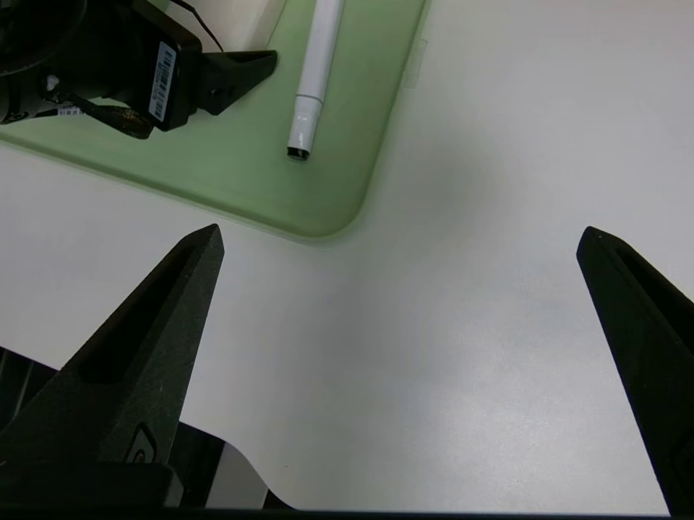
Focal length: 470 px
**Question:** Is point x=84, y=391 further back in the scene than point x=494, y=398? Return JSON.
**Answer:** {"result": false}

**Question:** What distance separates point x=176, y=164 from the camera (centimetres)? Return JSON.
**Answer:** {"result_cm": 31.9}

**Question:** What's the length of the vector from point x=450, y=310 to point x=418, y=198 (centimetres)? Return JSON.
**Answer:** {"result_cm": 7.1}

